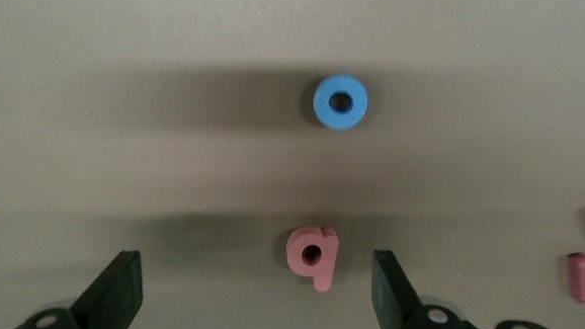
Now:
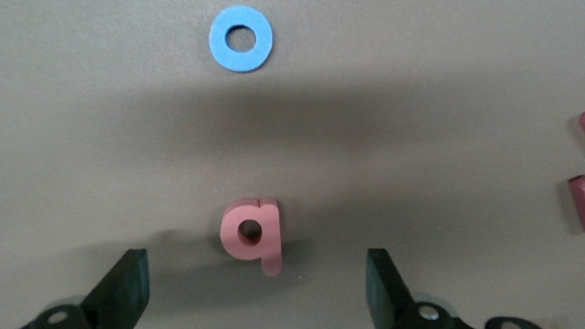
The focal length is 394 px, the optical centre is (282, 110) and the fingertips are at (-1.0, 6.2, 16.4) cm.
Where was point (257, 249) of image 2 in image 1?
[314, 269]
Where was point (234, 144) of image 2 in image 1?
[313, 183]
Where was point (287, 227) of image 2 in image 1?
[340, 254]
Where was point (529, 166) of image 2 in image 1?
[541, 239]
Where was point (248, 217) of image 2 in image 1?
[313, 243]
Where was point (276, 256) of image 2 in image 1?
[328, 277]
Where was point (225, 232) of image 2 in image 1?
[291, 251]
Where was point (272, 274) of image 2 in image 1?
[321, 290]
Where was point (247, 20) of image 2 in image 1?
[350, 90]
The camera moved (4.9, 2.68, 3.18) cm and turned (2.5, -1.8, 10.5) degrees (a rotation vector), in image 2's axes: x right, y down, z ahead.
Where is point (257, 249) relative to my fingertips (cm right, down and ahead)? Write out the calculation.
Same point in image 1: (314, 269)
Lens distortion: small
With the camera's turn undone = (314, 269) rotated by (-2.5, 1.8, -10.5) degrees = (358, 280)
Shift in x = 358 - 257 = 101 px
Pixels from centre = 358 - 282 = 76 px
Depth = (focal length * move right - pixels from centre * move ahead) / shift = (394 * 4.9 - 76 * 3.18) / 101 = (1930.6 - 241.68) / 101 = 1688.92 / 101 = 16.7 cm
Right of the camera = (x - centre x) * depth / focal length = (257 - 282) * 16.7 / 394 = -1.1 cm
Down from the camera = (y - centre y) * depth / focal length = (249 - 110) * 16.7 / 394 = 5.9 cm
From the fingertips = (right, down, depth) - fingertips = (-1.1, 5.9, 16.7) - (-1.0, 6.2, 16.4) = (-0.1, -0.3, 0.3) cm
Between the fingers? yes
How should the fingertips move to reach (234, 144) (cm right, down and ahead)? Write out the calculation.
Same point in image 1: (313, 183)
Lens distortion: small
With the camera's turn undone = (313, 183) rotated by (-2.5, 1.8, -10.5) degrees = (340, 193)
Shift in x = 340 - 234 = 106 px
Pixels from centre = 340 - 282 = 58 px
Depth = (focal length * move right - pixels from centre * move ahead) / shift = (394 * 4.9 - 58 * 3.18) / 106 = (1930.6 - 184.44) / 106 = 1746.16 / 106 = 16.5 cm
Right of the camera = (x - centre x) * depth / focal length = (234 - 282) * 16.5 / 394 = -2.0 cm
Down from the camera = (y - centre y) * depth / focal length = (144 - 110) * 16.5 / 394 = 1.4 cm
From the fingertips = (right, down, depth) - fingertips = (-2.0, 1.4, 16.5) - (-1.0, 6.2, 16.4) = (-1.0, -4.8, 0.1) cm
Between the fingers? no
